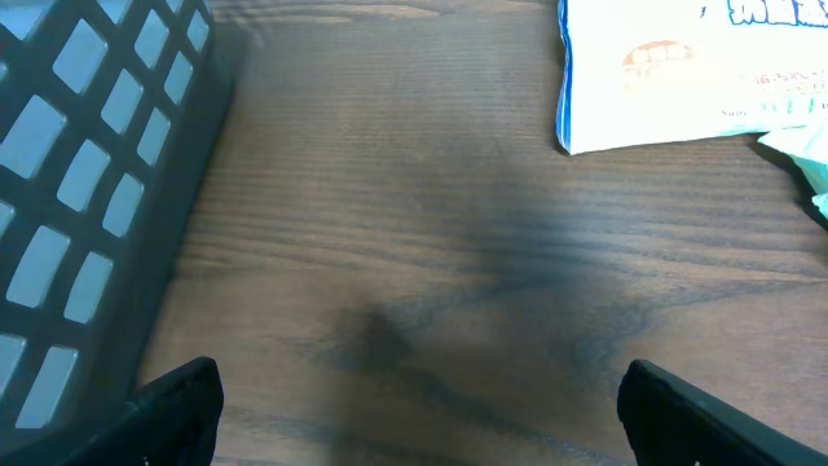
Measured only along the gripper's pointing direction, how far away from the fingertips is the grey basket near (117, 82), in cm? about 10.0cm
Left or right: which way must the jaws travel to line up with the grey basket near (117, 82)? left
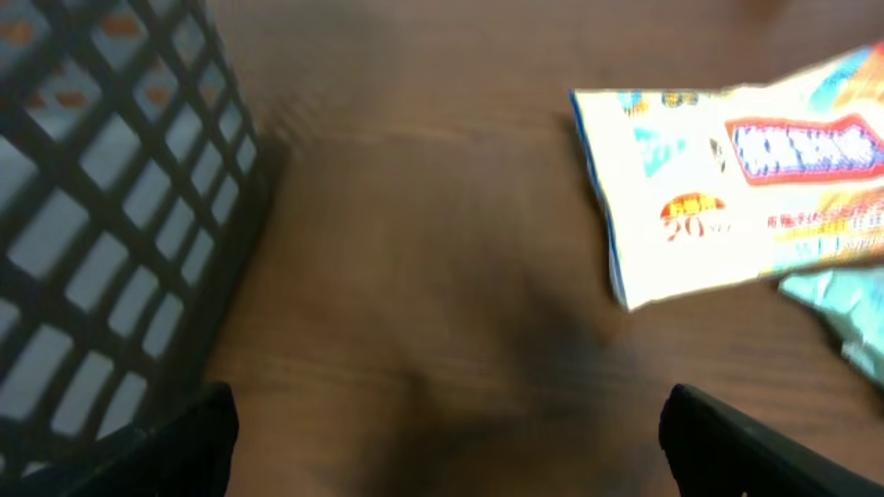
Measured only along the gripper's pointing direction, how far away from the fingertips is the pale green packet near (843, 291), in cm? about 10.2cm
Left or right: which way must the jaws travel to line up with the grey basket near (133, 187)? left
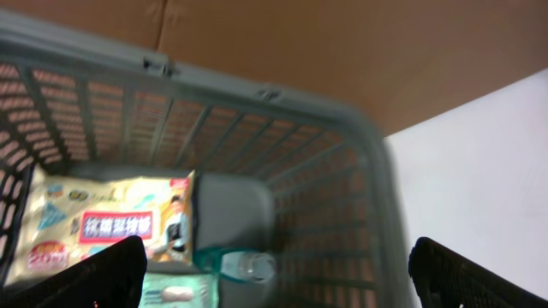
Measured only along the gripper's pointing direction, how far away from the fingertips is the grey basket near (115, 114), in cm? about 20.4cm
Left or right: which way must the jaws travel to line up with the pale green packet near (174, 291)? left
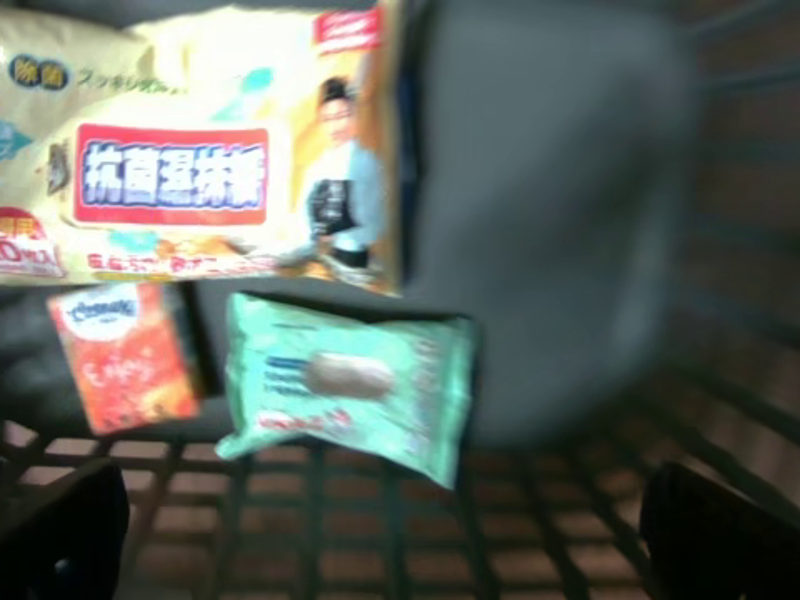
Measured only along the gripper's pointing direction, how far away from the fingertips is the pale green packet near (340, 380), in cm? about 14.4cm
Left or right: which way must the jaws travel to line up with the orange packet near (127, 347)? left
